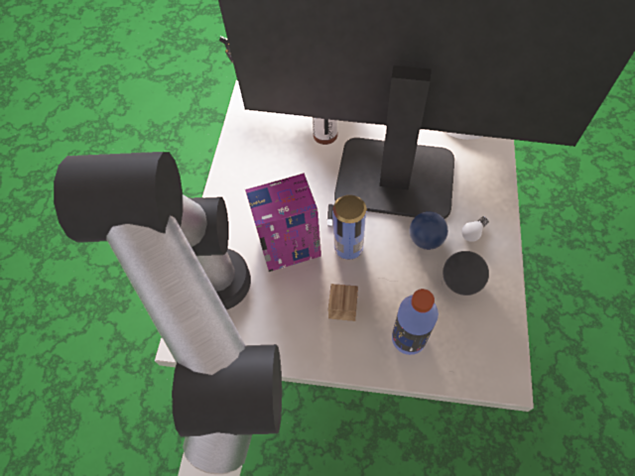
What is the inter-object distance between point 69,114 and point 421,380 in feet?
6.021

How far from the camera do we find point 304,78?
790 millimetres

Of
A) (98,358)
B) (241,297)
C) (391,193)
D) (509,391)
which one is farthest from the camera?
(98,358)

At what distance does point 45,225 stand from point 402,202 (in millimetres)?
1384

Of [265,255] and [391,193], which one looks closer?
[265,255]

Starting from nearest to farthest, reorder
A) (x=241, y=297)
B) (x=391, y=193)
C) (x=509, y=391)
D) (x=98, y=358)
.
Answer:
(x=509, y=391)
(x=241, y=297)
(x=391, y=193)
(x=98, y=358)

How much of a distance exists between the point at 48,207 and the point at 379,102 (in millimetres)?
1458

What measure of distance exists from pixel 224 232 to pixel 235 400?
318mm

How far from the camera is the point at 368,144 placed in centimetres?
100.8

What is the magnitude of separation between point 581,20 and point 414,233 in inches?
15.37

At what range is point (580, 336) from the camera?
148.4 centimetres

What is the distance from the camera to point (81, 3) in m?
2.363

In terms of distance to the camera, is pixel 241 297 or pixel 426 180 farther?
pixel 426 180

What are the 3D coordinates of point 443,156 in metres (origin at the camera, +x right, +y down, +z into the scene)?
(0.247, -0.161, 0.985)

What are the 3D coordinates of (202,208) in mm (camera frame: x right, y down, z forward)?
(-155, -40, 679)

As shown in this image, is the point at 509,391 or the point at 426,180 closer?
the point at 509,391

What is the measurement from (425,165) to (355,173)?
0.447 ft

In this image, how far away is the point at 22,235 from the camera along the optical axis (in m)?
1.742

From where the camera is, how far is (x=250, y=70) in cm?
79.6

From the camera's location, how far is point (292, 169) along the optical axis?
0.998 meters

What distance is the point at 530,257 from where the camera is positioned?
161.8 centimetres

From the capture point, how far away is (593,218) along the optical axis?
1678 millimetres

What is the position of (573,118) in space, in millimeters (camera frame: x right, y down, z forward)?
(389, -181, 759)
